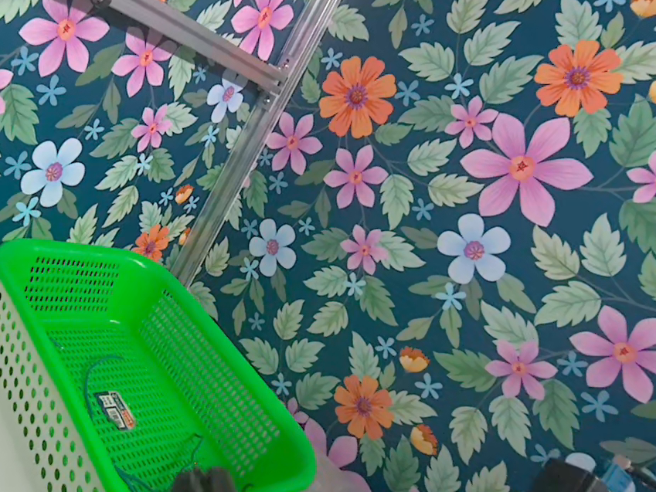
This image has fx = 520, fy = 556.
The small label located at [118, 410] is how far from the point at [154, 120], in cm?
35.3
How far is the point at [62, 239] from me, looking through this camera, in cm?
64.3
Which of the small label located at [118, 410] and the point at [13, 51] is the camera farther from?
small label located at [118, 410]
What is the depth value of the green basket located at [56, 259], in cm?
59.5
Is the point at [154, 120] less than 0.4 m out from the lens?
No
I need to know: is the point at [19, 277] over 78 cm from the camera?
No
